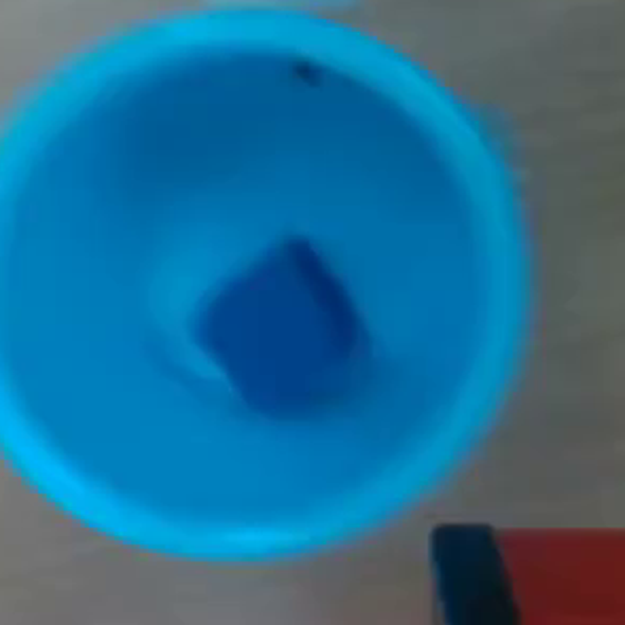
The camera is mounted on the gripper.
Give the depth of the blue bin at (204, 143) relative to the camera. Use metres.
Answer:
approx. 0.286 metres
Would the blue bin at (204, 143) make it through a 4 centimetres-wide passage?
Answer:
no
